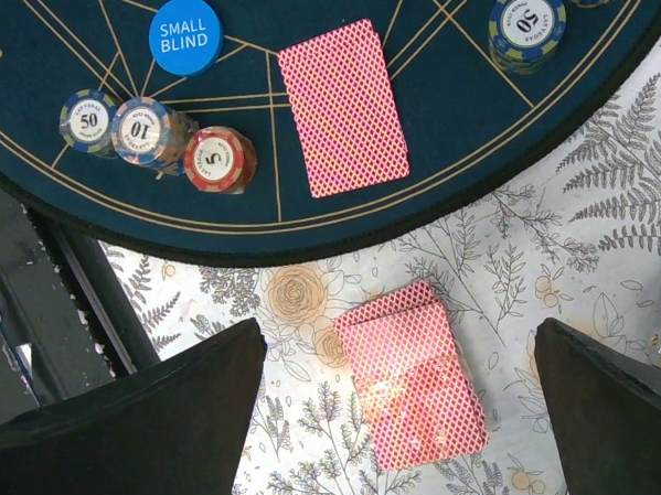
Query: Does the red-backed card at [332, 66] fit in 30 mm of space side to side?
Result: no
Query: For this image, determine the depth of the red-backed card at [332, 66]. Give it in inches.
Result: approx. 11.5 in
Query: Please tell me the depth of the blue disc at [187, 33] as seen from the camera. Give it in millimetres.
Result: approx. 303 mm
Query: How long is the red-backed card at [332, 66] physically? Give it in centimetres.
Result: approx. 9.8 cm
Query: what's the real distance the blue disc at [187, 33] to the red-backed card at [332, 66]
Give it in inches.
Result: approx. 3.9 in
